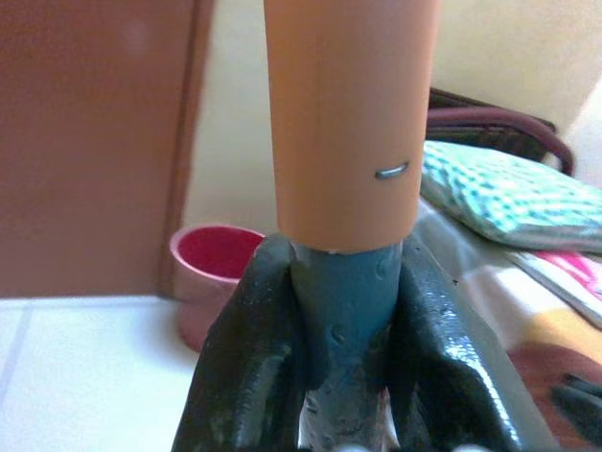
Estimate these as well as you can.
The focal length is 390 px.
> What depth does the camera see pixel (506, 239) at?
30.3 inches or so.
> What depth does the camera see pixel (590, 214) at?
35.5 inches or so.
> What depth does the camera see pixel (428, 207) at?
36.6 inches or so.
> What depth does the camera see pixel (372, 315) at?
2.6 inches or so.
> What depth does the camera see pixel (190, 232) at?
42.0 inches or so.
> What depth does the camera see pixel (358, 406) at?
3.0 inches or so.
